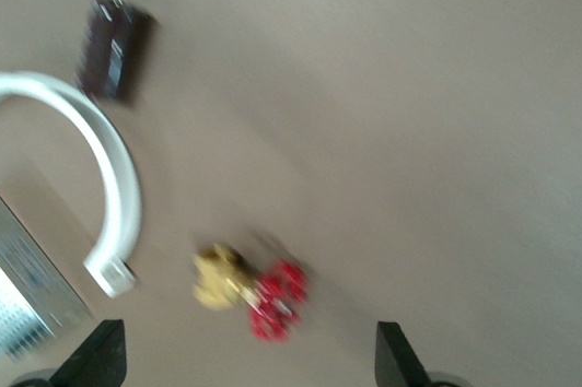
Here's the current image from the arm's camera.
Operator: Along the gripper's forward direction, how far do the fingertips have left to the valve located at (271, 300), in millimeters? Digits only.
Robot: 90
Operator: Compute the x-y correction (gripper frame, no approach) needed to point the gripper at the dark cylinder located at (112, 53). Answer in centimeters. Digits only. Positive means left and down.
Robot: +9.2, -13.4
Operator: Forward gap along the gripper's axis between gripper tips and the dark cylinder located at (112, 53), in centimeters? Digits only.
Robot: 10.9
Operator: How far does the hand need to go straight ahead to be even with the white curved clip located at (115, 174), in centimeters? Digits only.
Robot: 12.6
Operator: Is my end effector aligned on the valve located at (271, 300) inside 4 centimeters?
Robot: yes
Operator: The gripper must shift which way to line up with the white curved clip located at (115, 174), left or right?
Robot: left
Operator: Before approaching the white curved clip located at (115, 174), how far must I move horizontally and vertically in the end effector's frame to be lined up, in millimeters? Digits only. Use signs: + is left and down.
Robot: +99, -58
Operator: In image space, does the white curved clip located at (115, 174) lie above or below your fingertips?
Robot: above
